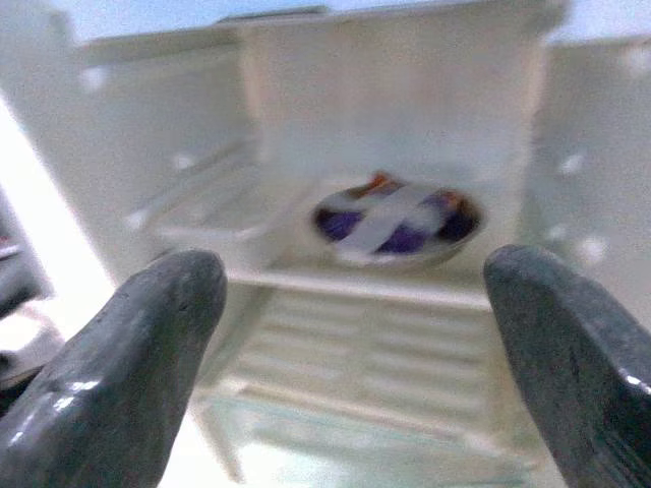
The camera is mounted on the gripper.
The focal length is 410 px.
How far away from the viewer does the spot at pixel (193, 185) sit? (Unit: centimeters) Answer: Around 44.4 centimeters.
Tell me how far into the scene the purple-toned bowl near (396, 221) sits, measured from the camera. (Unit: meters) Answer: Around 0.377 meters.
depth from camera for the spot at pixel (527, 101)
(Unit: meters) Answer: Around 0.440 meters.
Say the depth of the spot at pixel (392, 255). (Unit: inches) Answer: Around 13.2 inches.
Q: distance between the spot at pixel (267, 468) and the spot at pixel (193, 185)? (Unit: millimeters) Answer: Around 358 millimeters.
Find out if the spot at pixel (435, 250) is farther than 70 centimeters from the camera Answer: No.
